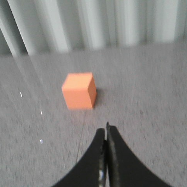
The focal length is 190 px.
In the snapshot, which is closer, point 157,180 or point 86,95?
point 157,180

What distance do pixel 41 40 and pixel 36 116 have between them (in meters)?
0.384

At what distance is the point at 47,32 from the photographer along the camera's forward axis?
0.715m

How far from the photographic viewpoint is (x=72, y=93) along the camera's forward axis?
0.425m

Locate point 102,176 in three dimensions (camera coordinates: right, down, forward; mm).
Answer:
(3, 29, 67)

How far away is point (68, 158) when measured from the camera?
0.355 meters

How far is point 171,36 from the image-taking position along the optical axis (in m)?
0.654

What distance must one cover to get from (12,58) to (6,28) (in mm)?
110

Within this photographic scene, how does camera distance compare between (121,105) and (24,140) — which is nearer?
(24,140)

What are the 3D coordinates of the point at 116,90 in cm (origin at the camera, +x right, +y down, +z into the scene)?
(5.9, -0.7, 48.8)

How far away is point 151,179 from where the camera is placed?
6.4 centimetres

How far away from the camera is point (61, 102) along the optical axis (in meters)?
0.488

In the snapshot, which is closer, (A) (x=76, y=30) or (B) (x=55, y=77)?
(B) (x=55, y=77)

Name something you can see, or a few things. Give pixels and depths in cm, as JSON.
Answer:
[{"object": "orange cube", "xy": [79, 90], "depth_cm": 41.7}]

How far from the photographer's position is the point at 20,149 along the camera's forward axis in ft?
1.284

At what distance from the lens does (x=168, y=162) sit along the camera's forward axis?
0.315m

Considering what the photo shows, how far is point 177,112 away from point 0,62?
63.4cm

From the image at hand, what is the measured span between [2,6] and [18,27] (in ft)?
0.263
